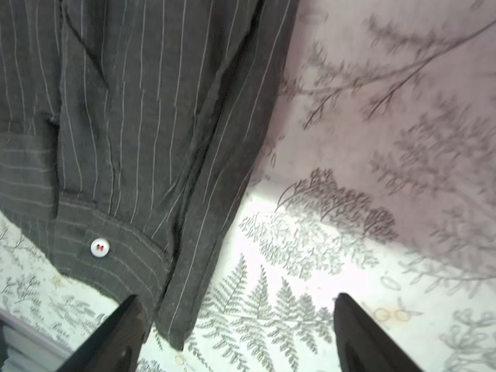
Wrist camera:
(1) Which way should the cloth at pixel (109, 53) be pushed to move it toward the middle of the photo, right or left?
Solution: right
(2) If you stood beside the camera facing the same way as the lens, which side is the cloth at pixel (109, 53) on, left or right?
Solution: left
